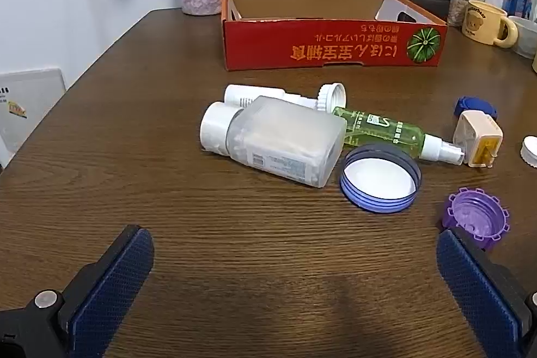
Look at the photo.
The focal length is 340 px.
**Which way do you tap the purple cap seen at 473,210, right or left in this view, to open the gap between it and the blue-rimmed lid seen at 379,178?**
Right.

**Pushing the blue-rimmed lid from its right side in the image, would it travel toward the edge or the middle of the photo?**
The middle.

